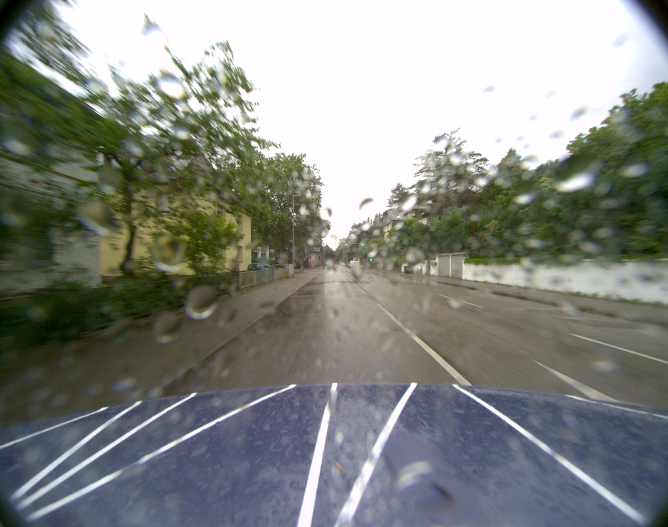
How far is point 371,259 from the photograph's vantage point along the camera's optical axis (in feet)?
206

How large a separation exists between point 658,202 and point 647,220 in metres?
0.86

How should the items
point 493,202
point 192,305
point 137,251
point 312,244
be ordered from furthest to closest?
point 312,244 → point 493,202 → point 137,251 → point 192,305

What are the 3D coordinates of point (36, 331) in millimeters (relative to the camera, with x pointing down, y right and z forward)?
(1370, -6270, 4924)

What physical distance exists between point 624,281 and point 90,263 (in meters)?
19.4

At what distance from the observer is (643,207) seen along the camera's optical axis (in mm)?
8424

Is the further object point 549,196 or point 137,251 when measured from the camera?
point 137,251

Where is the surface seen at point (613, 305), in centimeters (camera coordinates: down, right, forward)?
(151, 1076, 906)

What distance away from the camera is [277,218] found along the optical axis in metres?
32.7

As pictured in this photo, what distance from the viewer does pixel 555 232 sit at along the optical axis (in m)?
11.8

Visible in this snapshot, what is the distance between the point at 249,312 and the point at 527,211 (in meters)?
15.8

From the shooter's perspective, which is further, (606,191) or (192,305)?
(606,191)

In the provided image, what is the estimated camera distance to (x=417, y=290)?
12562mm

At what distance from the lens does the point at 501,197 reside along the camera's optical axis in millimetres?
29823

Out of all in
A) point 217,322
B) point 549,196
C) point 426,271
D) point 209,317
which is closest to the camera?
point 217,322

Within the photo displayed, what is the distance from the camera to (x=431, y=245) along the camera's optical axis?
28.7 metres

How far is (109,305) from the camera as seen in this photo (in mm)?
5024

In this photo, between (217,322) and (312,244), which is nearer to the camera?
(217,322)

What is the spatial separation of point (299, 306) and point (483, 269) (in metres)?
14.9

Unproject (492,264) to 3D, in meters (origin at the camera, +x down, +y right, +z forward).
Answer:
(-0.13, 10.93, 16.37)

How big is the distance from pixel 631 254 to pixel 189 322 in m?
15.3

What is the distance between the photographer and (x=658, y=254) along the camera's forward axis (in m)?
7.87

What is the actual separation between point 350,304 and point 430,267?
21814mm
